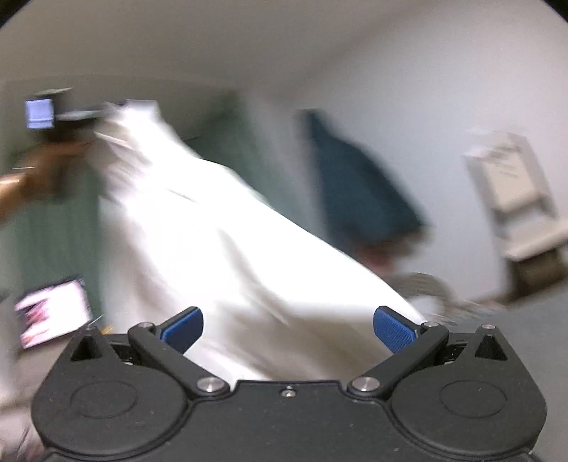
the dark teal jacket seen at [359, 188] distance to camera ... 1.38 m.
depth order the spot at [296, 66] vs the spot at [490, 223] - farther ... The spot at [296, 66].
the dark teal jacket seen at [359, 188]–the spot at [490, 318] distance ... 1.08 m.
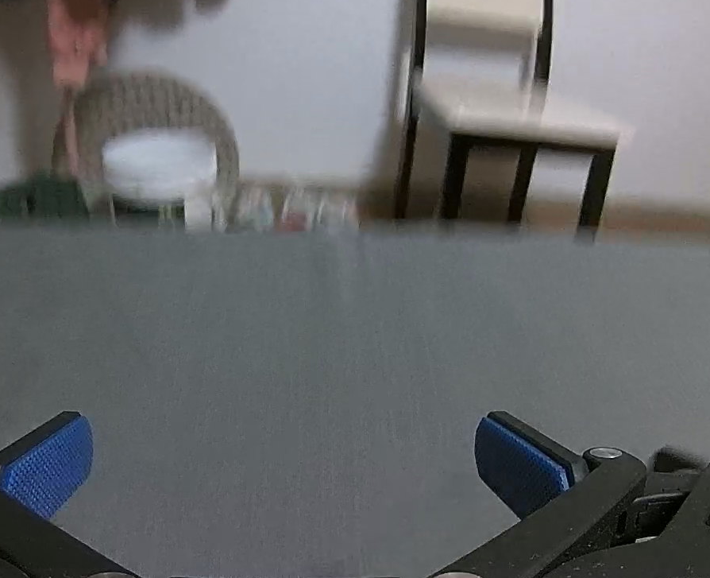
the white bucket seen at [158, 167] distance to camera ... 1.17 m.
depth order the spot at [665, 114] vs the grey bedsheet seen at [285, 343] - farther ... The spot at [665, 114].
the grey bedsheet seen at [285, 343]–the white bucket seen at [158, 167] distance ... 0.94 m.
